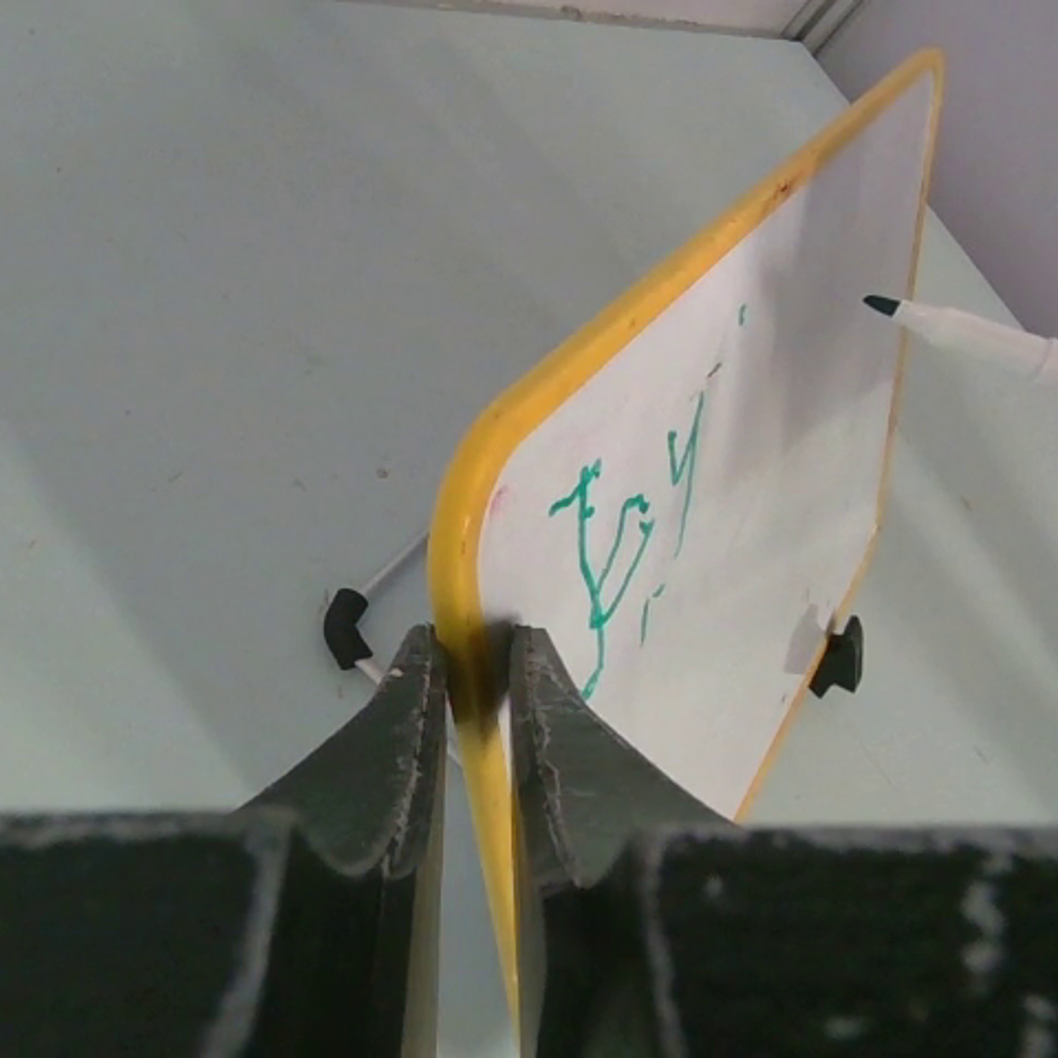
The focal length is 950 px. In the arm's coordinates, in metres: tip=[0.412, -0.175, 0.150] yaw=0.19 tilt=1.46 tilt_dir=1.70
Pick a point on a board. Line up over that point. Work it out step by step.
Board: at (662, 497)
Where the gripper would land: (244, 861)
Offset right in the picture ≈ 0.040 m
Offset up in the picture ≈ 0.042 m
Picture right, in the arm's axes = (cos(yaw), sin(yaw)) = (cos(0.19), sin(0.19)) = (0.982, 0.189)
Picture up, in the arm's axes = (-sin(yaw), cos(yaw)) = (-0.189, 0.982)
Move = offset right × picture right + offset up × picture up = 0.040 × (0.982, 0.189) + 0.042 × (-0.189, 0.982) = (0.031, 0.049) m
Target = tip + move = (0.412, -0.175) + (0.031, 0.049) = (0.443, -0.126) m
Length of the move = √(0.031² + 0.049²) = 0.058 m
Lined up before moving (within 0.02 m)? 0.058 ≥ 0.02, so no
